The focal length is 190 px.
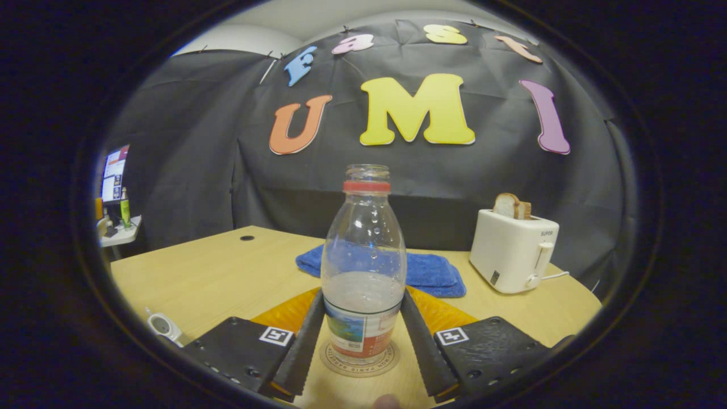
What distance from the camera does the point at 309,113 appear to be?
0.58 meters

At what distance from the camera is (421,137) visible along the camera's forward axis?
0.45 m

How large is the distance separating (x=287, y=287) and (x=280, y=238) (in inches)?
13.21

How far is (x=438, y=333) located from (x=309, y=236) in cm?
59.9

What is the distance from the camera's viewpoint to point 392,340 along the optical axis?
0.558 ft

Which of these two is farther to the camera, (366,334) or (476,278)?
(476,278)

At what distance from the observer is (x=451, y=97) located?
1.310 feet

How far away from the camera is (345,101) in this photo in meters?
0.52

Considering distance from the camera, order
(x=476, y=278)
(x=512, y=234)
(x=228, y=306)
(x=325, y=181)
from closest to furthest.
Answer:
(x=228, y=306)
(x=512, y=234)
(x=476, y=278)
(x=325, y=181)

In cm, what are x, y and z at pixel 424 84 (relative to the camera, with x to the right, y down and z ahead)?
(18.7, -45.1, 42.5)

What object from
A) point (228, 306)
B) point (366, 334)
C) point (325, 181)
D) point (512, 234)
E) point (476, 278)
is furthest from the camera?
point (325, 181)

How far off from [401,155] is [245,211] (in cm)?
83.0

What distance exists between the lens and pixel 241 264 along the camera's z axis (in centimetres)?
34.1

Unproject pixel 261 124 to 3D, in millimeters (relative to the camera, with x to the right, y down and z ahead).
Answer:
(-530, -487, 716)

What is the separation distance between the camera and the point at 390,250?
0.326 ft

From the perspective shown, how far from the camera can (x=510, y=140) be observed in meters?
0.34

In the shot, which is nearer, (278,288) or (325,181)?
(278,288)

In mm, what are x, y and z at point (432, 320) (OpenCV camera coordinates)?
(37, 71, 79)

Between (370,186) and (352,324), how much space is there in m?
0.10

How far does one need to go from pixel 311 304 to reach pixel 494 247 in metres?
0.35

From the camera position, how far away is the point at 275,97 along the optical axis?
0.70 meters

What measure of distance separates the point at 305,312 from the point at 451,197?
453mm

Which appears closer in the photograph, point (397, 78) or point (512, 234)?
point (512, 234)
